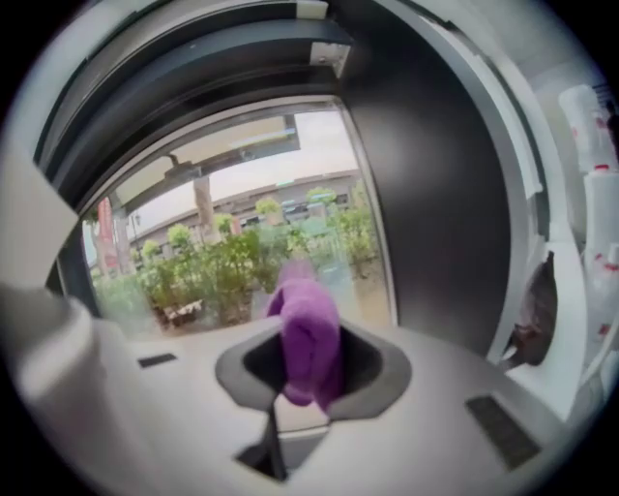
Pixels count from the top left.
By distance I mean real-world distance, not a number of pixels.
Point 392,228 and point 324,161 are 10.4 cm apart.
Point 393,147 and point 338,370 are 16.9 cm apart.
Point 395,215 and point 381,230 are 2.6 cm apart.
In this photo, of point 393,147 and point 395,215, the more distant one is point 395,215.
